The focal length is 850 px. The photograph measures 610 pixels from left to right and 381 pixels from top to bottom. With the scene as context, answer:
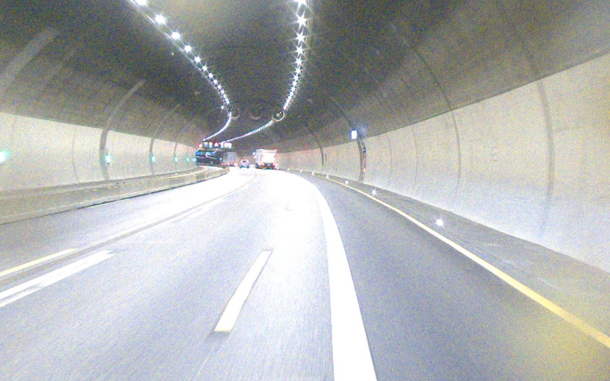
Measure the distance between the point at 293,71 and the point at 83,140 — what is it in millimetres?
17421

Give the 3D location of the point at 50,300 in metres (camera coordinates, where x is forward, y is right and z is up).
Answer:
(9.49, -2.78, -1.14)

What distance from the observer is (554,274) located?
1100 centimetres

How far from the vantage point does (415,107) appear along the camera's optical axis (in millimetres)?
32568

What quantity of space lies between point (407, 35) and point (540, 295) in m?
16.5

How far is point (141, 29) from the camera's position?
130 feet

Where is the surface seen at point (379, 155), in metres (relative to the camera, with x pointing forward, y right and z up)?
(51.54, 4.56, 2.03)

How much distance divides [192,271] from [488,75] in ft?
34.1

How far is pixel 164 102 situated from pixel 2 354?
59.4 metres

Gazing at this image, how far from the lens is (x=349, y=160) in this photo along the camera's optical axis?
243ft

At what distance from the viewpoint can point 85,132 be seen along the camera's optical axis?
156ft

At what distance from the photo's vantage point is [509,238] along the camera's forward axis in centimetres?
1646

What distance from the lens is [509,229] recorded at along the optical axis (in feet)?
60.6

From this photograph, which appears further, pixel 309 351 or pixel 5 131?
pixel 5 131

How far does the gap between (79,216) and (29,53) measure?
1202cm

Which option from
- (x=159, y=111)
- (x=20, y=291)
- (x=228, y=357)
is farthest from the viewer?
(x=159, y=111)

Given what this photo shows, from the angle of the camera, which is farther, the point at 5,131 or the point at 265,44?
the point at 265,44

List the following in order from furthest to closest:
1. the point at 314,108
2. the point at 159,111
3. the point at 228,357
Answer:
the point at 314,108
the point at 159,111
the point at 228,357

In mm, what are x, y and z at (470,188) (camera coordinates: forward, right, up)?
(23883, 4716, 37)

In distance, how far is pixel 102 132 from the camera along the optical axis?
51.6 m

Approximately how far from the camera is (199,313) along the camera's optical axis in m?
8.68

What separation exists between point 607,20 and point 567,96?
306 cm

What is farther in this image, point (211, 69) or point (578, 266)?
point (211, 69)
